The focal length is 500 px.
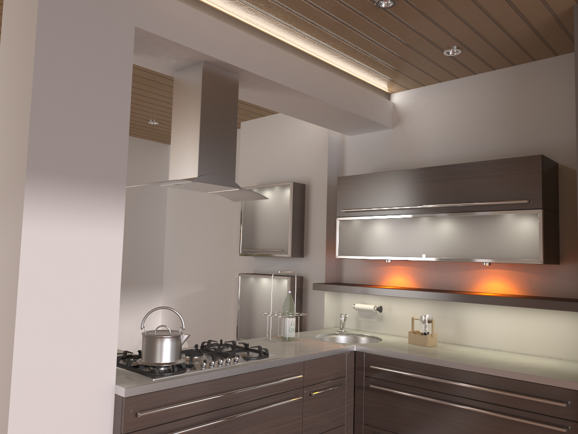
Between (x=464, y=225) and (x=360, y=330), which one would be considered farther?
(x=360, y=330)

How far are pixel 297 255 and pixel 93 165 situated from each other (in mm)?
2212

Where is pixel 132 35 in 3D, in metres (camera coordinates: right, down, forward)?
(-0.68, -0.79, 2.17)

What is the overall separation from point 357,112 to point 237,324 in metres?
2.05

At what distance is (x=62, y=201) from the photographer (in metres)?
1.92

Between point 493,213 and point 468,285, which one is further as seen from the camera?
point 468,285

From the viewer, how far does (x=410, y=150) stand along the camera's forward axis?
364 centimetres

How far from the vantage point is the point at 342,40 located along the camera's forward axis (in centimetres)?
289

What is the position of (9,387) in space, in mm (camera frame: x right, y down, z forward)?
(-992, 606, 1776)

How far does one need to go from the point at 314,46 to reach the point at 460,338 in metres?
2.08

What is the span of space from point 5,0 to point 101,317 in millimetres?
1411

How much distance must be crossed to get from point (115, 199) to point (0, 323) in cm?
63

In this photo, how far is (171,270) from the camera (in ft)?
18.2

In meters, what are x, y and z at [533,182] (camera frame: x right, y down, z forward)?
(1.34, -0.19, 2.76)

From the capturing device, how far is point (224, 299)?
4.90m

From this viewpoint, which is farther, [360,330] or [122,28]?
[360,330]

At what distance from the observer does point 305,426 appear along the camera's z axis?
279cm

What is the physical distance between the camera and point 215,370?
2355mm

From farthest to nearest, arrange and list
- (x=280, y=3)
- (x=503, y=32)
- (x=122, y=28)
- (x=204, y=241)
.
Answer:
(x=204, y=241) > (x=503, y=32) > (x=280, y=3) > (x=122, y=28)

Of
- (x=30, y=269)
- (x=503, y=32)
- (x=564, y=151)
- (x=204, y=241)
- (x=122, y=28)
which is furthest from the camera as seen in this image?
(x=204, y=241)

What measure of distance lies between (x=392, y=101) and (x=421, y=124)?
33cm

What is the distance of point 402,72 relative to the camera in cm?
335

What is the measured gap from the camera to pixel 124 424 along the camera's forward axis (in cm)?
200
